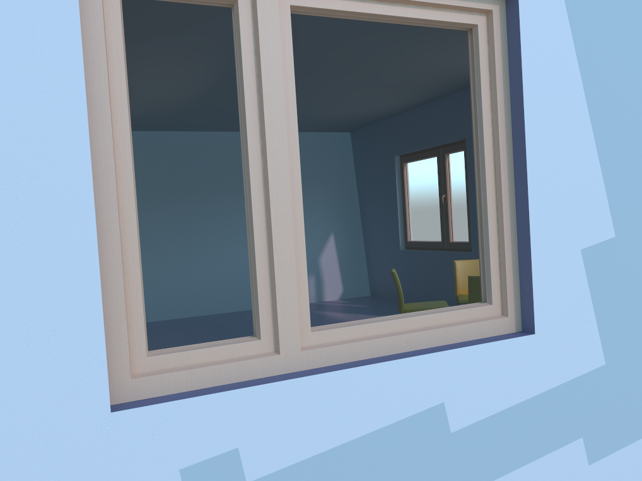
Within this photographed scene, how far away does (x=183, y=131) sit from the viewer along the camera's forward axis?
24.9 feet

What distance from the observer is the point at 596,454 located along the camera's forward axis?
2202mm

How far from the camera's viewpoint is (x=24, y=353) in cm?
139

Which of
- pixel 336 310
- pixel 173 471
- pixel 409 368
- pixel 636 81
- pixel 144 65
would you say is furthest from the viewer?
pixel 336 310

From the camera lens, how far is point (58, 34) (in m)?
1.41

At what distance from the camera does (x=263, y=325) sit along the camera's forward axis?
1.74 m

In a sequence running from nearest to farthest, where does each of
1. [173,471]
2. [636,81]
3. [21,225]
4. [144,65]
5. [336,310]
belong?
[21,225] < [173,471] < [636,81] < [144,65] < [336,310]

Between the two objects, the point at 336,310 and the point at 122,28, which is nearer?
the point at 122,28

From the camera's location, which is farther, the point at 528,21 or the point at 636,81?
the point at 636,81

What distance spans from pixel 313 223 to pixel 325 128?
1.39 m

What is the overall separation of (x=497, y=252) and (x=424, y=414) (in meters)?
0.67

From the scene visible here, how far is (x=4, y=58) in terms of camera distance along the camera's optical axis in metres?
1.36

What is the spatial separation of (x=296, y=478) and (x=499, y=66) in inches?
62.8

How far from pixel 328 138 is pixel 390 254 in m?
2.04

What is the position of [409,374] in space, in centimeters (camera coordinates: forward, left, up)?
(185, -29, -44)

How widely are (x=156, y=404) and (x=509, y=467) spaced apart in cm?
129

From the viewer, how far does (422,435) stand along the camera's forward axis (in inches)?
73.5

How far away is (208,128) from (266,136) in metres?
6.03

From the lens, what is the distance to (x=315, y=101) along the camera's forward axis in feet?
20.4

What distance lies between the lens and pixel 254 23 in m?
1.71

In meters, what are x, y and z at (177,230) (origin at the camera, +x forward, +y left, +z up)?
(7.38, 1.89, 0.13)

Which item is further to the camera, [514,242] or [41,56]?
[514,242]

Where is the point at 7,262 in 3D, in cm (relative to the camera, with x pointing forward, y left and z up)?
(137, 77, -5)
